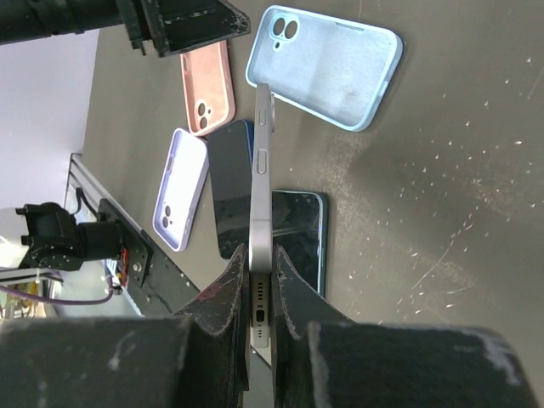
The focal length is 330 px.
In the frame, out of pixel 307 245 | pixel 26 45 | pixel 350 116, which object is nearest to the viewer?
pixel 350 116

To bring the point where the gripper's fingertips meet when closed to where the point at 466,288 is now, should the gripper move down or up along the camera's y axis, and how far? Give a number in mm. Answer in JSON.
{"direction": "down", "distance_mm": 33}

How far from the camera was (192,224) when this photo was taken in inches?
16.81

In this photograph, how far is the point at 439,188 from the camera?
0.226 meters

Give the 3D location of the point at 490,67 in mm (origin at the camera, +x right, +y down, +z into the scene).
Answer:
(136, -87, 205)

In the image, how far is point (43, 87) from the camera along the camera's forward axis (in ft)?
2.129

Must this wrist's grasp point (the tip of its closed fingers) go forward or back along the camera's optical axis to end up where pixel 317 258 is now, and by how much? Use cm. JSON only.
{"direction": "forward", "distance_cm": 13.6}

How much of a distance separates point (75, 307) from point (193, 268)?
47.2cm

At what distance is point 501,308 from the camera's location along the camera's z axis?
203 millimetres

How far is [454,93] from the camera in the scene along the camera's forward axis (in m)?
0.219

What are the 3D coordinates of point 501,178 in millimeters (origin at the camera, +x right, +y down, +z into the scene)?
(141, -17, 202)

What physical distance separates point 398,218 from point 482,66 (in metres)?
0.112

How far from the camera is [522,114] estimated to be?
194mm

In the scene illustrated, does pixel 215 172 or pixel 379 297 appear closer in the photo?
pixel 379 297

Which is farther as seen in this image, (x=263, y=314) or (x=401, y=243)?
(x=401, y=243)

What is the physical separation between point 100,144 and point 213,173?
0.373 metres

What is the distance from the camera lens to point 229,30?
28.2 cm

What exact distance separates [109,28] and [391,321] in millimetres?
662

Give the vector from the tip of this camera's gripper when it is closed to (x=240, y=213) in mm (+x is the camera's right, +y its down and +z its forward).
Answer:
(-30, -13, 203)

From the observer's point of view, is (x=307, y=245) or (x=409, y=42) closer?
(x=409, y=42)

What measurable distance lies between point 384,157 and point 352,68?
0.257ft

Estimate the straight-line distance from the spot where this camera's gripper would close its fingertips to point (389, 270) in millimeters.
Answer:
141

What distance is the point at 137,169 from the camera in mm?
530

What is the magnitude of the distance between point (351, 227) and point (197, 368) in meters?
0.250

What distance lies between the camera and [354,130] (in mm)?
263

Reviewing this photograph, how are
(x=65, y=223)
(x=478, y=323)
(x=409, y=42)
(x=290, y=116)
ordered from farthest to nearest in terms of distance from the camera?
(x=65, y=223) → (x=290, y=116) → (x=409, y=42) → (x=478, y=323)

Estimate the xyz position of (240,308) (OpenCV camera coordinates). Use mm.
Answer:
(-7, 25, 80)
